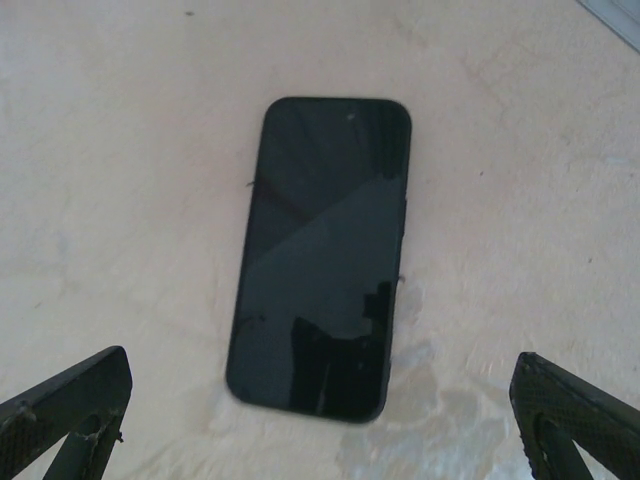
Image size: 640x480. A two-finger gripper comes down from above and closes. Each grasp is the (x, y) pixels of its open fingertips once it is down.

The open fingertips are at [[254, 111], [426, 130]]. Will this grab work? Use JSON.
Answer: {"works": false, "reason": "off_balance"}

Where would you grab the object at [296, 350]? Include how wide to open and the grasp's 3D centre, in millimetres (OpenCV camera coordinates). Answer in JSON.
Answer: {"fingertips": [[233, 241], [415, 260]], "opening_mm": 90, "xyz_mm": [1, 6, 191]}

